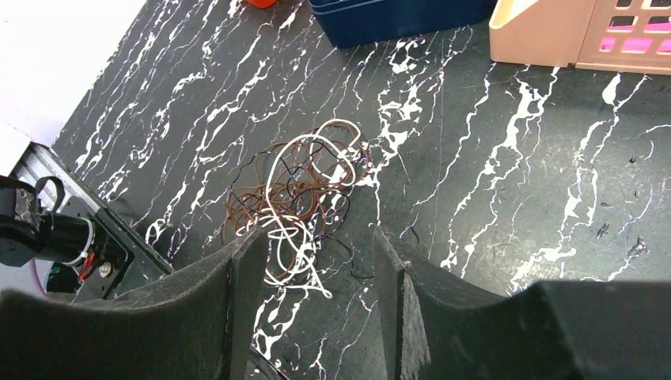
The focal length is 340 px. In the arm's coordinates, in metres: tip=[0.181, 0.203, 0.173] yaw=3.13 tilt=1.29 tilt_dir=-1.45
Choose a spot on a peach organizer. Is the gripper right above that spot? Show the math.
Peach organizer: at (600, 35)
Spot straight below the gripper: (409, 281)
Offset right in the image ≈ 0.166 m
Offset up in the image ≈ 0.158 m
Image right, in the arm's axes = (cos(yaw), sin(yaw)) = (cos(3.13), sin(3.13)) = (-1.000, 0.012)
Image up, in the arm's axes = (-sin(yaw), cos(yaw)) = (-0.012, -1.000)
Move = offset right × image right + offset up × image up = 0.166 × (-1.000, 0.012) + 0.158 × (-0.012, -1.000) = (-0.168, -0.156) m
Target = tip + move = (0.181, 0.203) + (-0.168, -0.156) = (0.013, 0.047) m
Distance to move = √((-0.168)² + (-0.156)²) = 0.229 m
Lined up (within 0.02 m)? 0.229 ≥ 0.02, so no
